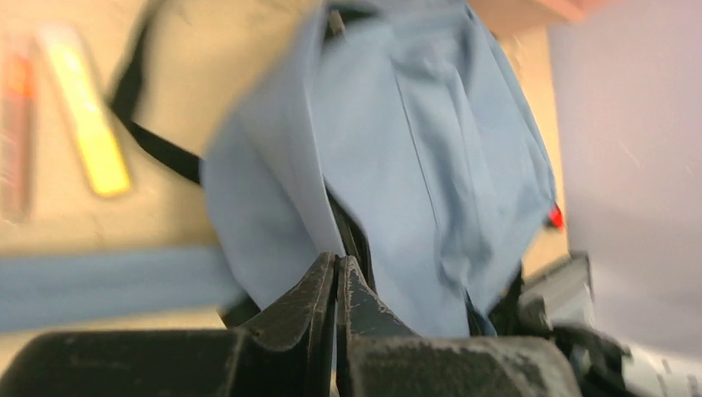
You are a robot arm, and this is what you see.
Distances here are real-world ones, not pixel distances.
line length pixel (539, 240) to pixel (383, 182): 460 mm
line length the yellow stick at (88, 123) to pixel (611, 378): 567 mm
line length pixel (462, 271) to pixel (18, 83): 368 mm
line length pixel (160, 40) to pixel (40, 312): 215 mm
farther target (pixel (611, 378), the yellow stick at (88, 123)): pixel (611, 378)
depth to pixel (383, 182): 284 mm
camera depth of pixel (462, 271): 343 mm
